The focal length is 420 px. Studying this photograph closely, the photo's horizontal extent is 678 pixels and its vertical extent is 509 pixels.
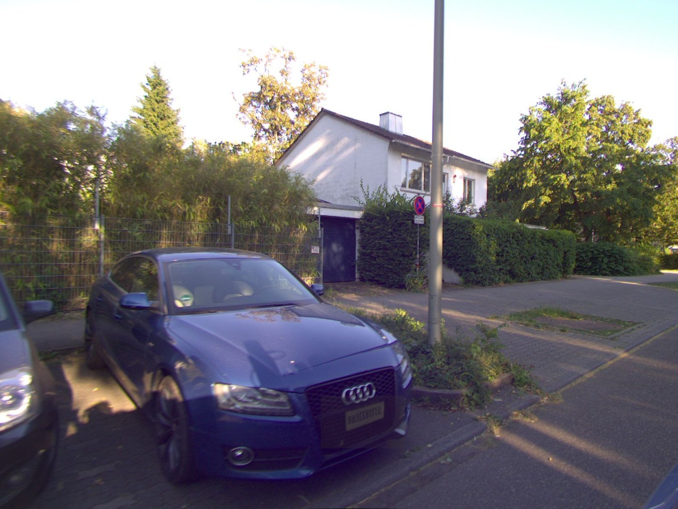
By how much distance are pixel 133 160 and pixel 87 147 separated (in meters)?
1.08

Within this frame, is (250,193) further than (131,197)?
Yes

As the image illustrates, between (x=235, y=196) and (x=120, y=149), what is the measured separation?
8.79 feet

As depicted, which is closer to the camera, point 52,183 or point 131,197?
point 52,183

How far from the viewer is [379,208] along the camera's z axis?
14099 mm

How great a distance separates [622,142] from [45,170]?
31373mm

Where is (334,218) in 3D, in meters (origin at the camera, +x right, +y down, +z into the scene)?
(-0.16, -1.19, 14.56)

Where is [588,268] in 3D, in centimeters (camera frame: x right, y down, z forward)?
(1543, 84, 2539)

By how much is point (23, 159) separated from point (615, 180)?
106 ft

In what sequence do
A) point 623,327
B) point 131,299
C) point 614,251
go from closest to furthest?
1. point 131,299
2. point 623,327
3. point 614,251

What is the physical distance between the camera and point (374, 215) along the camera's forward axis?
14314 mm

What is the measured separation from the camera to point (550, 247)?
62.1 ft

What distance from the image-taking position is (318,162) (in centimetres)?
2228

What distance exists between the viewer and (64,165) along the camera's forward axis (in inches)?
301

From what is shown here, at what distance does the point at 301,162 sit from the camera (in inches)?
920

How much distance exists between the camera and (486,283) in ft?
50.1

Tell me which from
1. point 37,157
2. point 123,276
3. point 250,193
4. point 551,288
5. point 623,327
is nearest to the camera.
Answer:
point 123,276

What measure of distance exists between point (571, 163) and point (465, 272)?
16687 millimetres

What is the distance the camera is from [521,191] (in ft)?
108

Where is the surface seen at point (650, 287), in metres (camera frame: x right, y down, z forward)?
(11.96, 1.22, 15.69)

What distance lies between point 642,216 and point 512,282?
19.1 meters

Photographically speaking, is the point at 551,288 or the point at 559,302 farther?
the point at 551,288

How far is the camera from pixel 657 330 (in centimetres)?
757
